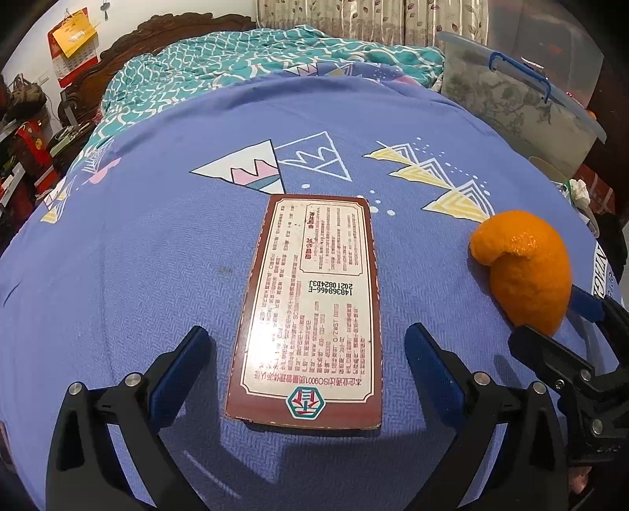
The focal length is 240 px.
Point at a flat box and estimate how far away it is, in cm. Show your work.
Position in the image: (310, 315)
Edges: (243, 309), (379, 315)
Span in pixels = √((379 - 243)² + (315 - 309)²) = 136 px
Physical span ≈ 5.7 cm
Distance = focal length × physical span / span in pixels = 240 × 5.7 / 136 = 10.1 cm
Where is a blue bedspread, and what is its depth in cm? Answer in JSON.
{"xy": [137, 274], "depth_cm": 13.9}
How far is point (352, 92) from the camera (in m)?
0.340
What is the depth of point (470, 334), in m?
0.111
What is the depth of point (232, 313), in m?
0.123
